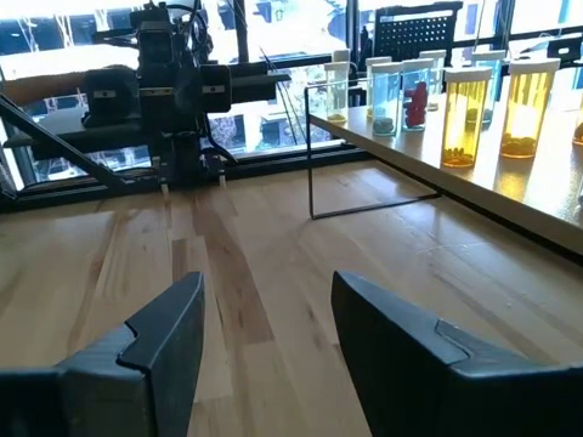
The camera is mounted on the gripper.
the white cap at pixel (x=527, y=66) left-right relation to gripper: right
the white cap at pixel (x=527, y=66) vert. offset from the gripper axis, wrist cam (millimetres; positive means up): 60
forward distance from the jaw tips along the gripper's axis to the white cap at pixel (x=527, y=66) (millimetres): 168
